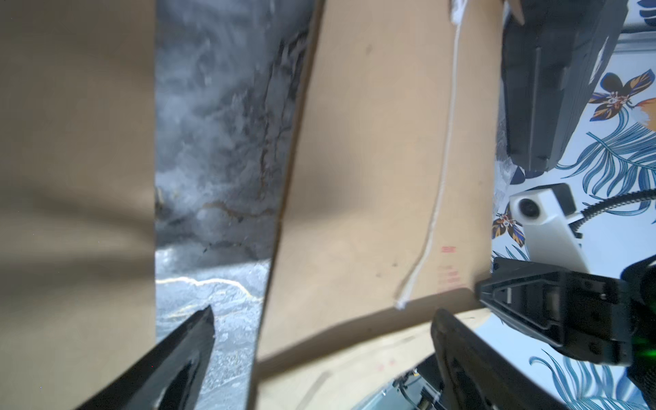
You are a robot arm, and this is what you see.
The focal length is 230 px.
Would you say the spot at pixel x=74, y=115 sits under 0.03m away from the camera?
no
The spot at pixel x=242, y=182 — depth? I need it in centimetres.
12.4cm
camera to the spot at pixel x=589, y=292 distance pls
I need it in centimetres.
21.4cm
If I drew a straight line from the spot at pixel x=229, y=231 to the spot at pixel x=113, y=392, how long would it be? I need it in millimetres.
76mm
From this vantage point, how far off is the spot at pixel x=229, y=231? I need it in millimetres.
129mm
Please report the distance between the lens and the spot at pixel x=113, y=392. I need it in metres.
0.059m
